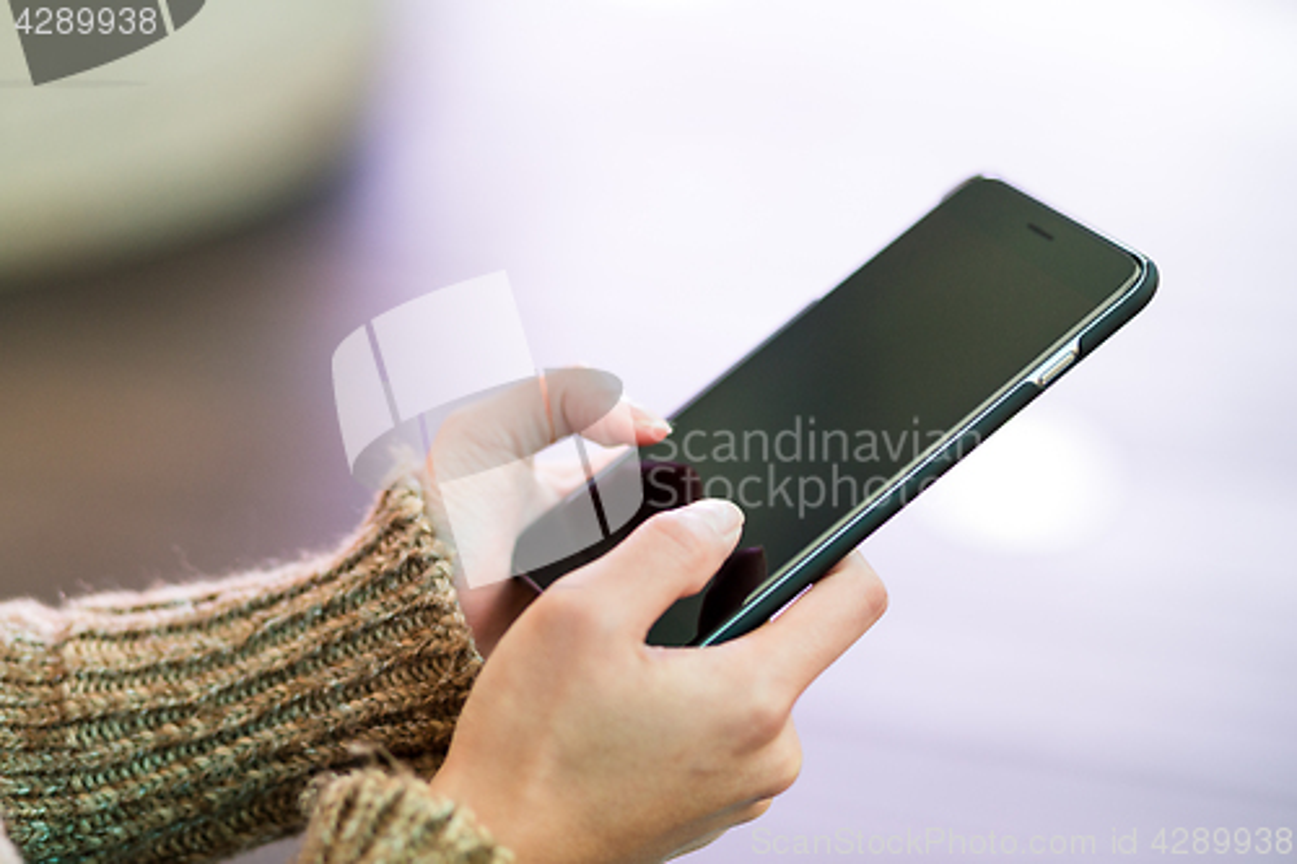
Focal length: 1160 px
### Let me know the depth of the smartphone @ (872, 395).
approximately 24.5 cm

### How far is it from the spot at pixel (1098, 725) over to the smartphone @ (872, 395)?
approximately 9.5 cm

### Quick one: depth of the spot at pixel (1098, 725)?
approximately 26.6 cm

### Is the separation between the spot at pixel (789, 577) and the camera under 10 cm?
nope

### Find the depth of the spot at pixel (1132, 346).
approximately 31.0 cm

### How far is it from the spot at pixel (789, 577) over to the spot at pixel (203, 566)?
approximately 17.3 cm

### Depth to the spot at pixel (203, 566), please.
approximately 31.5 cm

